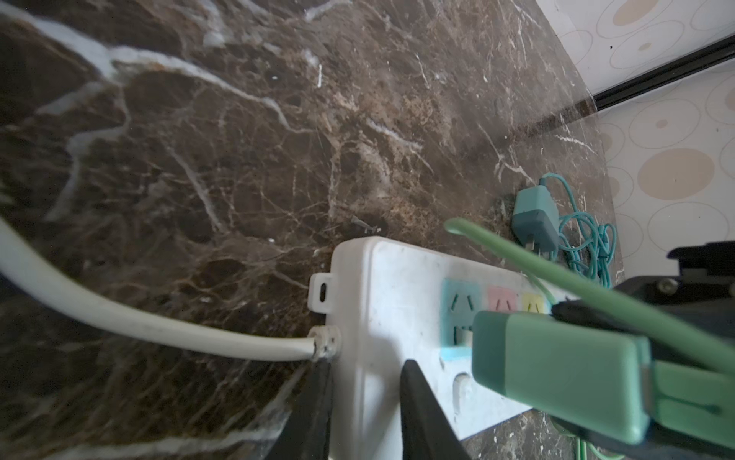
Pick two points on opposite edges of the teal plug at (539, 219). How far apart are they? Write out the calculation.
Actual span ≈ 4.4 cm
Edges: (512, 219), (559, 219)
Span in pixels = 559 - 512 = 47 px
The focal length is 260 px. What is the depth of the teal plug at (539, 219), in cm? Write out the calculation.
Distance from the camera = focal length × actual span / span in pixels = 260 × 4.4 / 47 = 24.3 cm
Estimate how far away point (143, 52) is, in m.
0.087
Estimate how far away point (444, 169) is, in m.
0.187
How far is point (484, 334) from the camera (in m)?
0.097
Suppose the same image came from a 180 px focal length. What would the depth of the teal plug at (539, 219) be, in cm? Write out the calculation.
Distance from the camera = focal length × actual span / span in pixels = 180 × 4.4 / 47 = 16.9 cm
